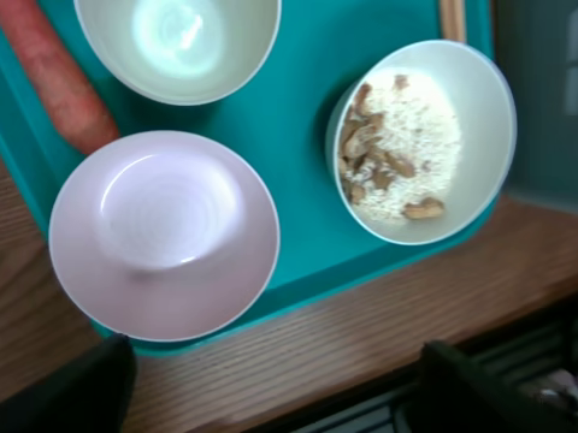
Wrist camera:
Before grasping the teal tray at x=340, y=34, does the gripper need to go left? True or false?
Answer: False.
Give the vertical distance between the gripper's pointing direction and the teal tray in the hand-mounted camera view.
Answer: Up by 6.8 cm.
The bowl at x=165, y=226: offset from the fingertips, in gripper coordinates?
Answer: Left by 7.3 cm; down by 4.5 cm; forward by 15.4 cm.
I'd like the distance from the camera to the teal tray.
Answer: ~24.8 cm.
